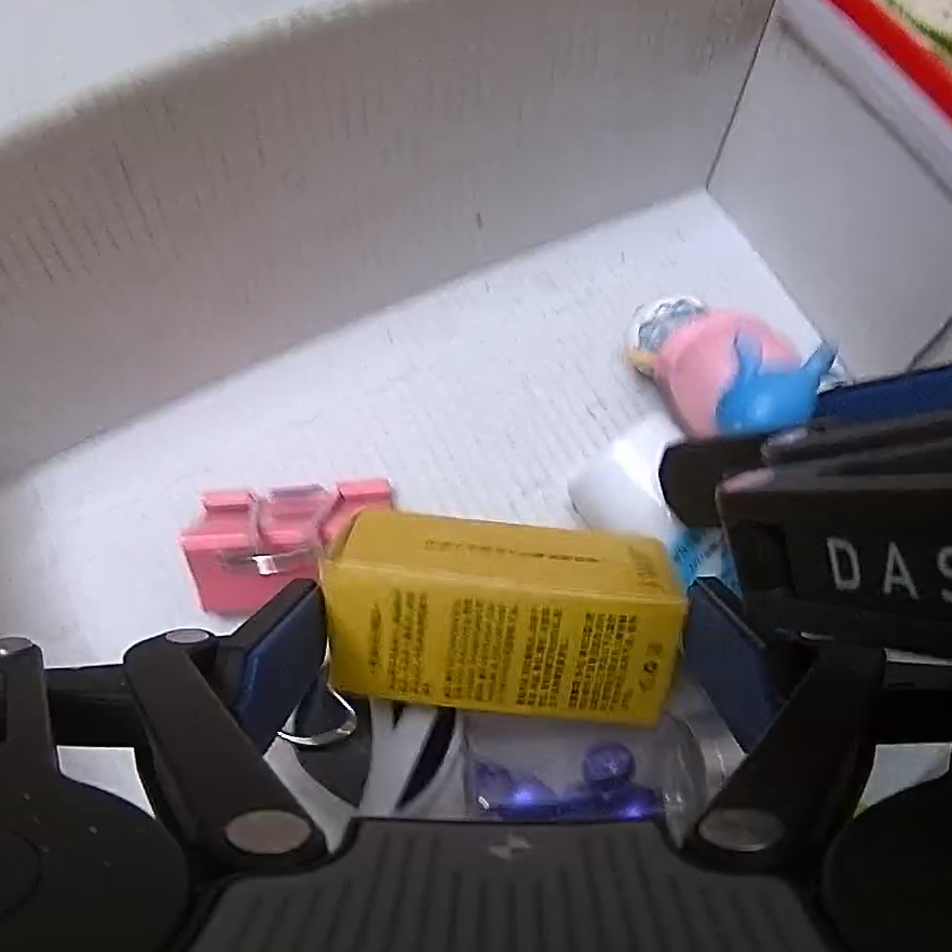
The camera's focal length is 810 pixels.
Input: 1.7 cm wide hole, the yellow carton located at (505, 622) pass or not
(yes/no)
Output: No.
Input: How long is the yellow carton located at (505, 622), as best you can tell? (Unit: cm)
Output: 6.3
